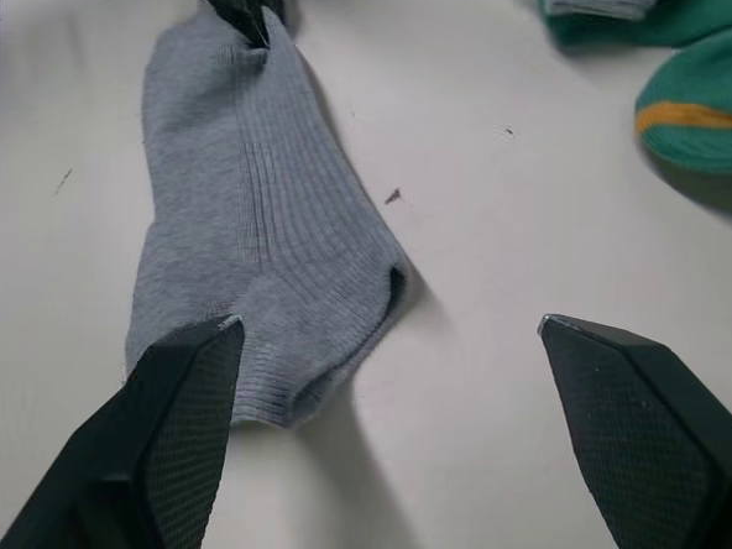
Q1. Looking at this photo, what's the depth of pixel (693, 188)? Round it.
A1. 14 cm, roughly.

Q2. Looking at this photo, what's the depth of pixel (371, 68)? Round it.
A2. 19 cm, roughly.

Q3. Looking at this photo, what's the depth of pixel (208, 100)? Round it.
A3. 20 cm, roughly.

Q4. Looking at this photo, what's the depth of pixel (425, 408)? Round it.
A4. 12 cm, roughly.

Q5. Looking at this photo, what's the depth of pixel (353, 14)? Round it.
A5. 22 cm, roughly.

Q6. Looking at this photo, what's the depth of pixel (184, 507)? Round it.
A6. 7 cm, roughly.

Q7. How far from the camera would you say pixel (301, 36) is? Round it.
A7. I'd say 22 cm.

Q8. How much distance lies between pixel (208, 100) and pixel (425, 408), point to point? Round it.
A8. Roughly 16 cm.

